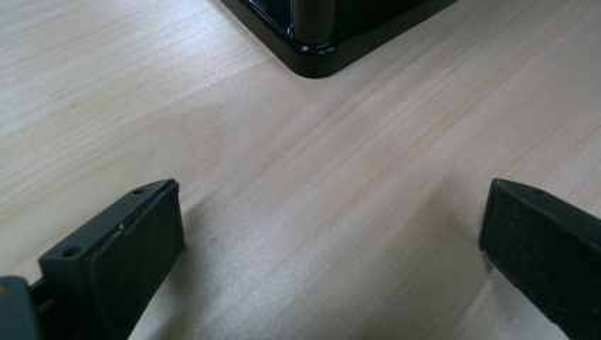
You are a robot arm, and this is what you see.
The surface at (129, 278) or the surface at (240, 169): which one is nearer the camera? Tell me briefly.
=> The surface at (129, 278), I think.
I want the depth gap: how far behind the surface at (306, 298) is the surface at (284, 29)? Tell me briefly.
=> It's 3.0cm deeper.
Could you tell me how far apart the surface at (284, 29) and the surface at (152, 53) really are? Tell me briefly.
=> Straight line: 5.9cm.
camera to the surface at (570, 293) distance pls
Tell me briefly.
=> Estimated at 6.2cm.
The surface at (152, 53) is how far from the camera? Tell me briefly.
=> Roughly 13.1cm.
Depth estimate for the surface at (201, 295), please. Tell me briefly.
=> Approximately 9.0cm.
